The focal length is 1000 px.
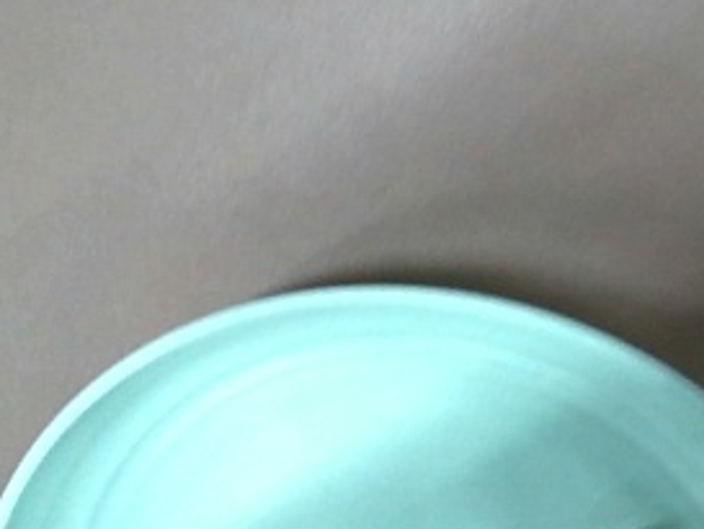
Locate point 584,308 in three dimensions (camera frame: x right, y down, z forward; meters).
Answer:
(0.049, 0.009, 0.206)

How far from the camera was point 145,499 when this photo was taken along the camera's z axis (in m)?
0.228

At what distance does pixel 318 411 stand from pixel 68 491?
58 mm

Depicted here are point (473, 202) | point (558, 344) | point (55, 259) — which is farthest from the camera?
point (55, 259)

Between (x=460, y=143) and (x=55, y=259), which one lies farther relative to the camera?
(x=55, y=259)

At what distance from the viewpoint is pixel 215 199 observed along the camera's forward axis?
21.9cm

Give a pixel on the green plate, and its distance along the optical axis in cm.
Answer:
(158, 478), 22.5 cm

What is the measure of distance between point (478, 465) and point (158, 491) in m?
0.072

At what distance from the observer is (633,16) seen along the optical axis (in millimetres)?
193

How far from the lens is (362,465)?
0.217 meters

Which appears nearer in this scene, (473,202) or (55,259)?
(473,202)

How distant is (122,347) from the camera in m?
0.232

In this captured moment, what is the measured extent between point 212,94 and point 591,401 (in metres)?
0.100

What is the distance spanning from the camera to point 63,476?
0.723ft

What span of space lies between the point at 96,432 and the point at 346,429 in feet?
0.171

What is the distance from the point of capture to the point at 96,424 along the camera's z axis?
213 millimetres

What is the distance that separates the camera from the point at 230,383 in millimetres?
212

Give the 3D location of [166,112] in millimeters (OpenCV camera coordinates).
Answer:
(-38, -32, 217)
